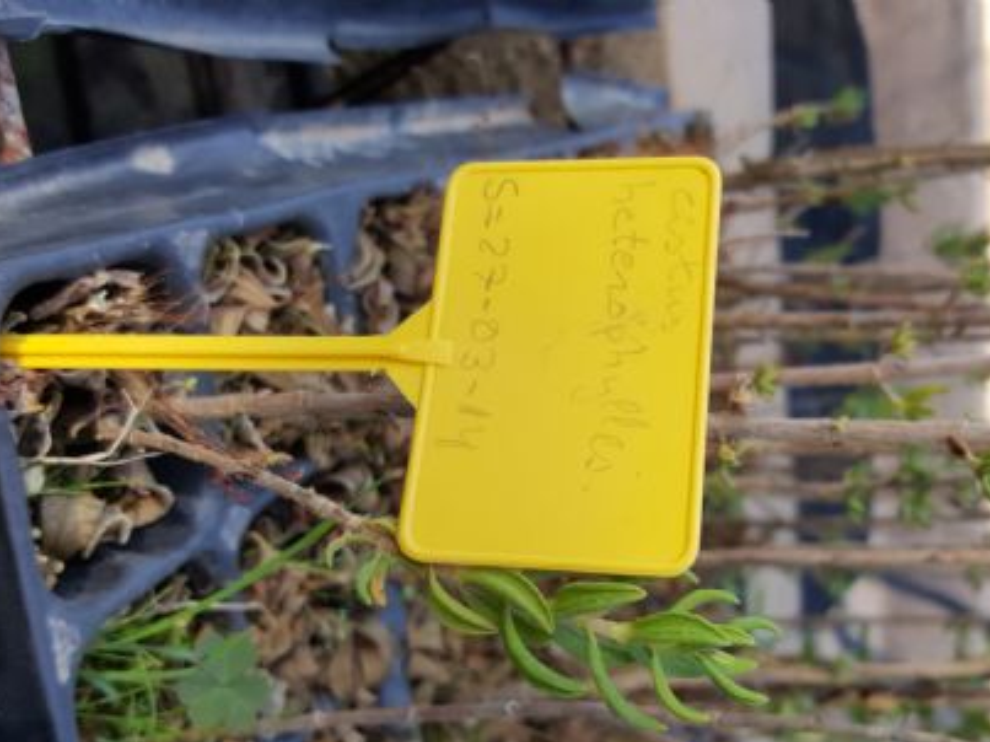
How broad is the narrow green leaf @ (679, 630)?
0.5 centimeters
To pick up the yellow plastic tag @ (529, 364), how wide is it across?
a) 6.1 centimeters
b) 3.5 centimeters
a) 6.1 centimeters
From where this photo was taken, how far away is the small green plant @ (603, 637)?
a) 28.5 centimeters
b) 50.3 centimeters
a) 28.5 centimeters
Which one is deeper in the image, the yellow plastic tag @ (529, 364) or the plant stem @ (603, 713)?
a) the yellow plastic tag
b) the plant stem
b) the plant stem
